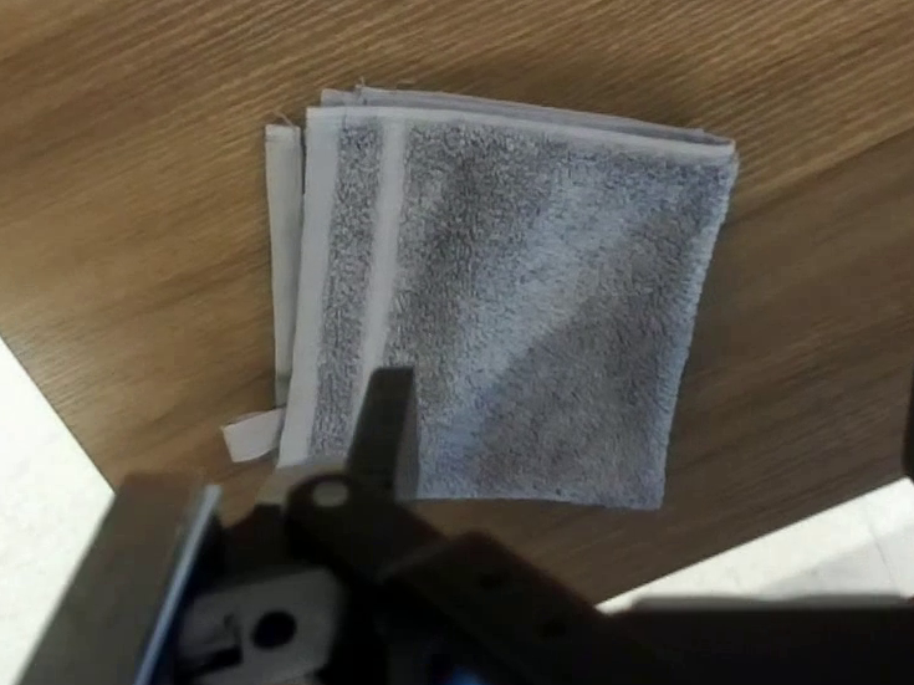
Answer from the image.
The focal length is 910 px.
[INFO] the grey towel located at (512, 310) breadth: 169 mm.
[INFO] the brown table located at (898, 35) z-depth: 363 mm.
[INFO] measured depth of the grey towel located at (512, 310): 391 mm.
